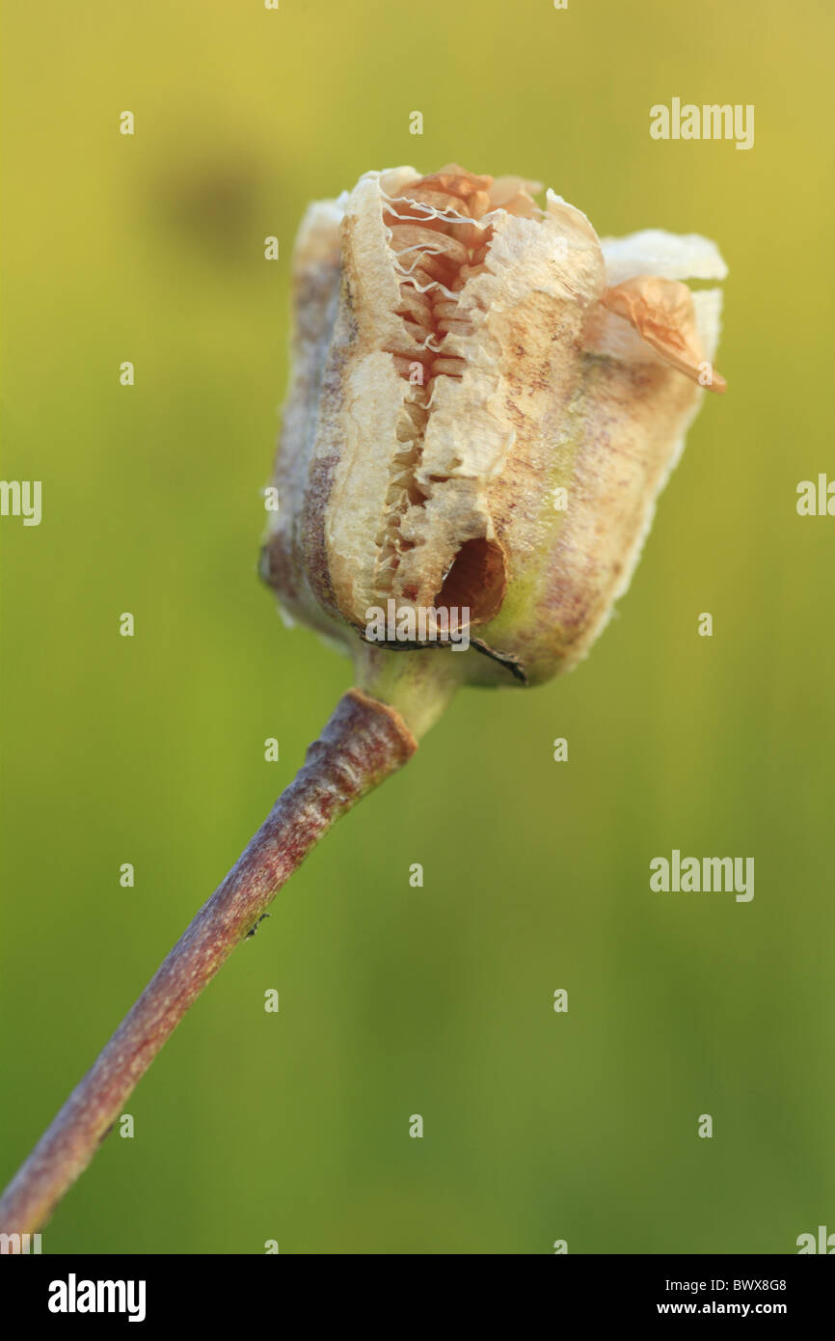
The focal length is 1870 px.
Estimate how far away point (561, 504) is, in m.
0.076
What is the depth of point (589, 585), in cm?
7.7
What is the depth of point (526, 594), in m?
0.075
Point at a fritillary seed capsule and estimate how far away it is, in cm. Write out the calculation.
Pixel: (480, 422)
Edge pixels: (371, 691), (540, 188)
Size in pixels = √((540 - 371)² + (691 - 188)²) = 531 px
Actual size ≈ 2.1 cm
Distance from the camera = focal length · actual size / size in pixels = 1870 · 2.1 / 531 = 7.4 cm
